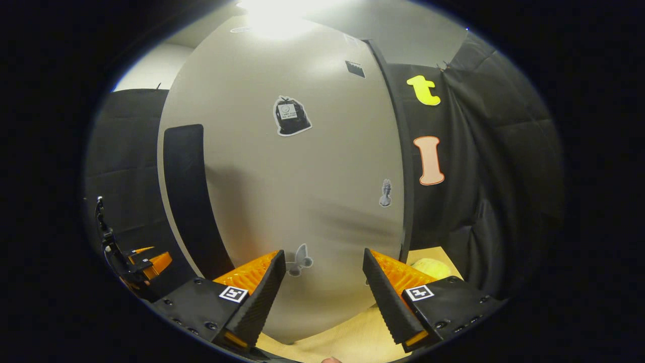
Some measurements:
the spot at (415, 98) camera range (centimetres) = 71
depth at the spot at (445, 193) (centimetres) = 73
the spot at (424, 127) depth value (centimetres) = 72
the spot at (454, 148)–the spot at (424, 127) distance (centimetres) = 23
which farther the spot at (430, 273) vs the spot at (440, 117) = spot at (440, 117)
